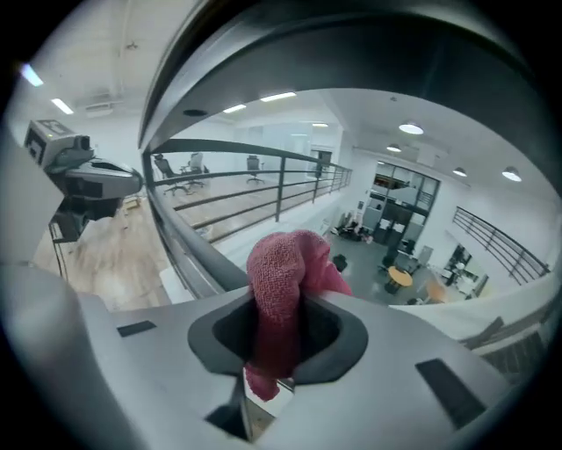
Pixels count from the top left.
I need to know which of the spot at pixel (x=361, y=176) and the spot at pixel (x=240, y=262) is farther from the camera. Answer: spot at pixel (x=361, y=176)
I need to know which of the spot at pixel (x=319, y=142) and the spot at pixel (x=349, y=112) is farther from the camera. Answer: spot at pixel (x=319, y=142)
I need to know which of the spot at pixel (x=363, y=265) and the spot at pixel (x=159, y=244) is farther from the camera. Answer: spot at pixel (x=363, y=265)
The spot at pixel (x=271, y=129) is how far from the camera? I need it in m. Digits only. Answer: 4.93
